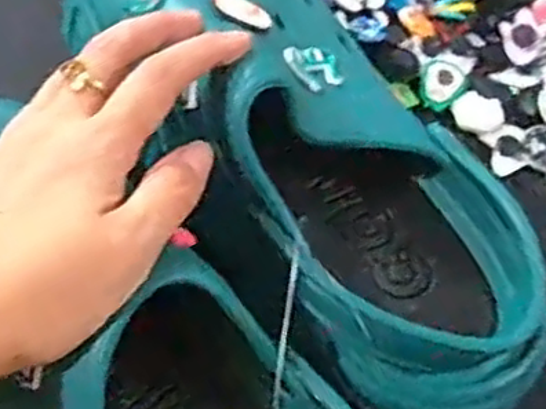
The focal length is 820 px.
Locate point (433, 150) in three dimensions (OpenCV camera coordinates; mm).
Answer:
(59, -22, 338)

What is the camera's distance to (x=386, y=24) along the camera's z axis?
46.0 cm

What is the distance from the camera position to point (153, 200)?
10.21 inches

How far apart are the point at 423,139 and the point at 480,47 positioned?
138 millimetres

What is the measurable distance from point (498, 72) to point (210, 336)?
0.761 feet

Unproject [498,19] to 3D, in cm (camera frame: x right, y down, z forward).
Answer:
(11.4, -9.8, 45.8)

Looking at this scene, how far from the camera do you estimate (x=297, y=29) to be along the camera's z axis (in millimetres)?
365

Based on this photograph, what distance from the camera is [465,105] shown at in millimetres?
450

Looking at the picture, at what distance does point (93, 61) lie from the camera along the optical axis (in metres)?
0.279

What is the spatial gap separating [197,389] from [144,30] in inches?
5.19

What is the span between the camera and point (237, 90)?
294 mm

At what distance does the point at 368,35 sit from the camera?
17.83 inches

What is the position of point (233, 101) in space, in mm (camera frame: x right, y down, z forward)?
(-15, -37, 294)

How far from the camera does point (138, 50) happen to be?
29.1 centimetres

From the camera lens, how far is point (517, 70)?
45.4 centimetres
